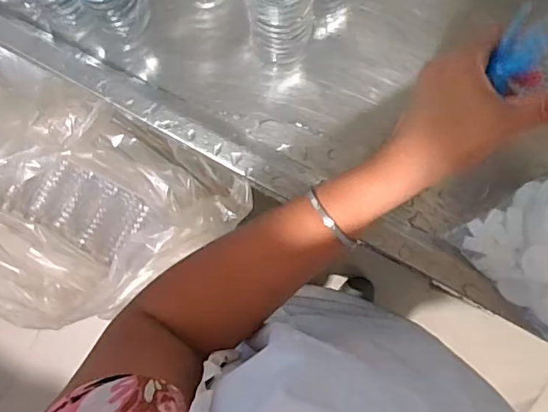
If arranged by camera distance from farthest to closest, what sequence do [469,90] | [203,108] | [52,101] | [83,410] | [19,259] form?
1. [19,259]
2. [52,101]
3. [203,108]
4. [469,90]
5. [83,410]

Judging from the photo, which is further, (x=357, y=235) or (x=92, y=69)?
(x=92, y=69)

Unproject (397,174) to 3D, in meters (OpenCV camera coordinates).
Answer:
(0.080, -0.020, 0.345)

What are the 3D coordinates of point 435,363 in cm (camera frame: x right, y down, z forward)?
(11.2, 11.1, 36.4)

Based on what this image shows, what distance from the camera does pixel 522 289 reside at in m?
0.450

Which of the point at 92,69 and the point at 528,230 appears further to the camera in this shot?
the point at 92,69

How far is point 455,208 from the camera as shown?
495 mm

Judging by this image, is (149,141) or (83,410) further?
(149,141)

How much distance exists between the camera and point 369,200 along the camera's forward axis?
35.0cm

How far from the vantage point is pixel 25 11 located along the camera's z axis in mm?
534

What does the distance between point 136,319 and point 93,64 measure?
0.953ft

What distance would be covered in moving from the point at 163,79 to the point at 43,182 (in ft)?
1.795

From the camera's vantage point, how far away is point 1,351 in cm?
164.8

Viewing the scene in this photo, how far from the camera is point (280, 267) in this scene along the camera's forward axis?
0.370 metres

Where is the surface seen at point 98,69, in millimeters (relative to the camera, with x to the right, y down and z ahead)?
(-178, -137, 511)

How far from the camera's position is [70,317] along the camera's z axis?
0.760 metres

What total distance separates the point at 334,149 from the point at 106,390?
317 millimetres

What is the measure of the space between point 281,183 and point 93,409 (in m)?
0.295

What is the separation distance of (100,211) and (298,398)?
2.705ft

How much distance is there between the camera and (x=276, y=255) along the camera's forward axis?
1.203 ft

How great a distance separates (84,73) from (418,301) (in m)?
1.060

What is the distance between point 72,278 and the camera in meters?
0.865

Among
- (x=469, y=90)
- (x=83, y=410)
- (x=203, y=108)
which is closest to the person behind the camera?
(x=83, y=410)
